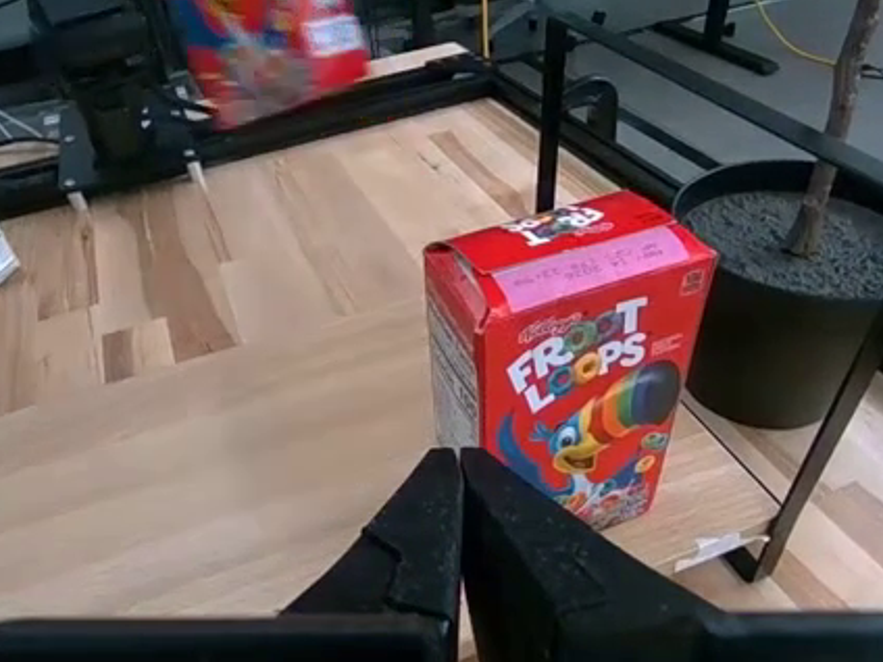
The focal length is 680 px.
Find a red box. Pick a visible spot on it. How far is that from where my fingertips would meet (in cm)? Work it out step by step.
Where the fingertips would meet: pixel (466, 476), depth ≈ 10.9 cm
Red box: pixel (565, 292), depth ≈ 17.7 cm
Ahead = object depth - fingertip depth = 17.7 - 10.9 = 6.8 cm
Right of the fingertips ≈ 3.3 cm
Down from the fingertips ≈ -3.7 cm
Total distance = sqrt(ahead^2 + right^2 + down^2) = sqrt(6.8^2 + 3.3^2 + (-3.7)^2) = 8.4 cm
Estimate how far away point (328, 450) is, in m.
0.31
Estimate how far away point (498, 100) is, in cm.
70.2
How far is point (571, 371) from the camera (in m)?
0.20
